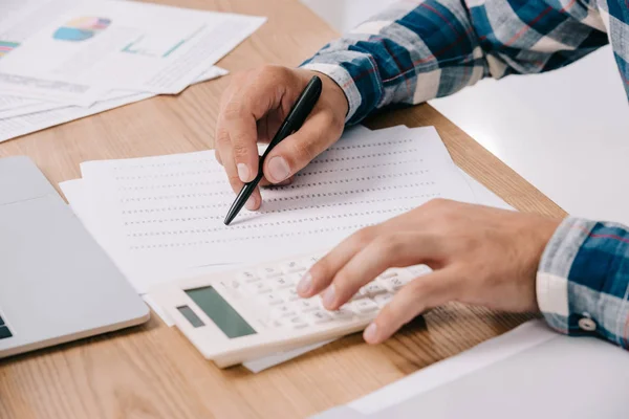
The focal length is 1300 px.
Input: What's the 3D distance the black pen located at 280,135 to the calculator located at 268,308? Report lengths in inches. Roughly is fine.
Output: 8 inches.
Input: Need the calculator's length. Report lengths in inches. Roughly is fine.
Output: 7 inches.
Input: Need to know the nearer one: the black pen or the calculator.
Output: The calculator.
